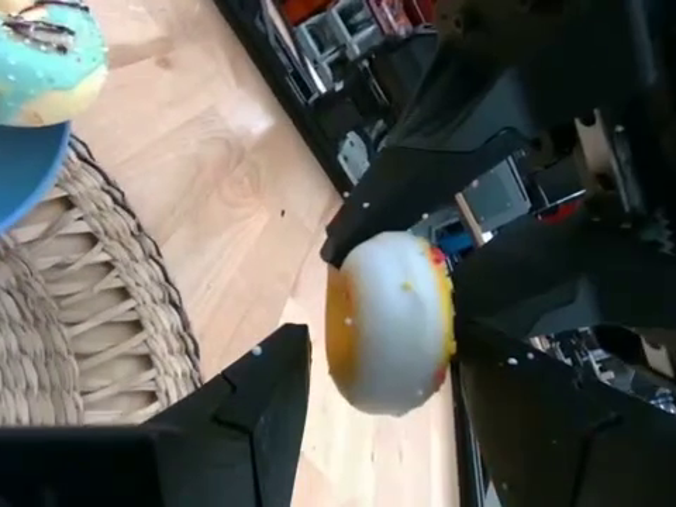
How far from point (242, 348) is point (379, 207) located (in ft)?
0.646

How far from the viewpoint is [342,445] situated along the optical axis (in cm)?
32.2

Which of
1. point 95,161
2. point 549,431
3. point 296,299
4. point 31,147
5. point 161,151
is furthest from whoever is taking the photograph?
point 296,299

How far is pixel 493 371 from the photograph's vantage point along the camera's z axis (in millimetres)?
84

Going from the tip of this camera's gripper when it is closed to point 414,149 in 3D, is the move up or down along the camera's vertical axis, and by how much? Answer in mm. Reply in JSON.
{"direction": "up", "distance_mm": 42}

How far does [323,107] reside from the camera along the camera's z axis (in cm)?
48.8

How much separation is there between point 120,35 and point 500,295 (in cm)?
29.4

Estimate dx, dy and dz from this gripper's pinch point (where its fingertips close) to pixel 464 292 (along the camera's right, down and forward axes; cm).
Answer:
(2.2, -0.9, 1.4)

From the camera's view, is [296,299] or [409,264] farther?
[296,299]

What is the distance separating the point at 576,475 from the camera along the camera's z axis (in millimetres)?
61

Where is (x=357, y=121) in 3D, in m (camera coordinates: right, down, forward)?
(0.020, -0.140, 0.488)

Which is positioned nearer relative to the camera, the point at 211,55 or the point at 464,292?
the point at 464,292

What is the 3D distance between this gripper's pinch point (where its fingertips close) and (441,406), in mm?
467

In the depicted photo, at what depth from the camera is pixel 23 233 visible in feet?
0.593

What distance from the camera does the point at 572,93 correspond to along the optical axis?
9.0 centimetres

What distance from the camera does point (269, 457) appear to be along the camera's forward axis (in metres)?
0.066

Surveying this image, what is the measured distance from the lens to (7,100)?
13.7cm

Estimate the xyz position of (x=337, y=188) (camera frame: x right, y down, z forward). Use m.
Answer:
(-0.001, -0.074, 0.518)

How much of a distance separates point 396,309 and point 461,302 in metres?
0.037

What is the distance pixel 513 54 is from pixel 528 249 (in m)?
0.055

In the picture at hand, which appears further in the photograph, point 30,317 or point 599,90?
point 30,317

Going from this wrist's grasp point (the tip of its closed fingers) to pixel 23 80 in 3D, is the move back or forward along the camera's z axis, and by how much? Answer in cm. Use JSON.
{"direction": "forward", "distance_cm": 2.8}

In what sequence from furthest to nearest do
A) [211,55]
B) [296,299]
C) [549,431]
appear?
[211,55], [296,299], [549,431]

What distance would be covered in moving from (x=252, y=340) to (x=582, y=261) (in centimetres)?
21.0

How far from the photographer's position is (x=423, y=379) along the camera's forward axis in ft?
0.305

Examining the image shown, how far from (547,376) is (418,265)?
0.031 m

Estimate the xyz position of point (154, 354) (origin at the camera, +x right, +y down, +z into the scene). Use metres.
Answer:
(-0.085, 0.046, 0.210)
